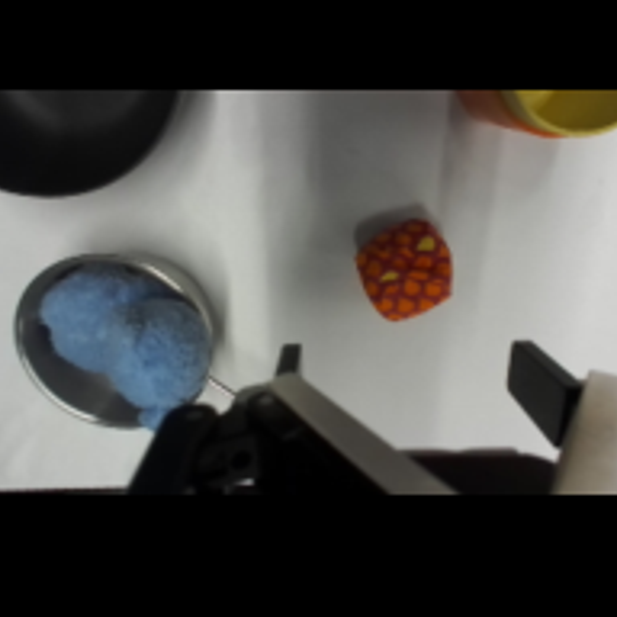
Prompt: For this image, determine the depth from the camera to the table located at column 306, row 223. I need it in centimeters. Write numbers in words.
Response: Twenty-nine centimetres.

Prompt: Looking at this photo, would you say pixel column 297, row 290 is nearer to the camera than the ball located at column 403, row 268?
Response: Nope.

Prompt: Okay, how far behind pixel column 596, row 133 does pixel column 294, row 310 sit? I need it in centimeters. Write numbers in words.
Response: Fourteen centimetres.

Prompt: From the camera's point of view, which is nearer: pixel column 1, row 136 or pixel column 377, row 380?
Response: Pixel column 1, row 136.

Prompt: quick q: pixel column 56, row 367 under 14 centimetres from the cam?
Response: Nope.

